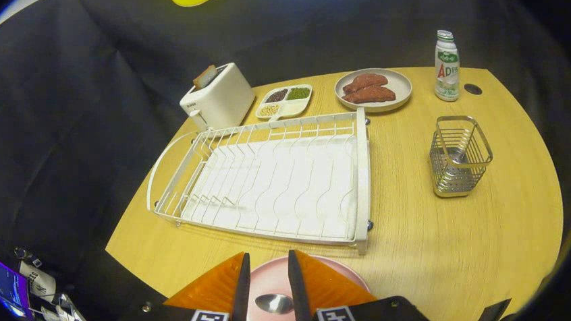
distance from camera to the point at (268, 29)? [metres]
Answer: 0.610 metres or so.
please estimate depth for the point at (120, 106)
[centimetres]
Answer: Its depth is about 79.1 centimetres.
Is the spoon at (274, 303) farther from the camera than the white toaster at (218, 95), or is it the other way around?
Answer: Probably the white toaster.
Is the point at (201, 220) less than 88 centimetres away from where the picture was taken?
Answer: Yes.
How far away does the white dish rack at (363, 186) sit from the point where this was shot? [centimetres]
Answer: It's 22.4 centimetres away.
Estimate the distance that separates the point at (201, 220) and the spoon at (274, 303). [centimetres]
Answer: I get 24.8 centimetres.
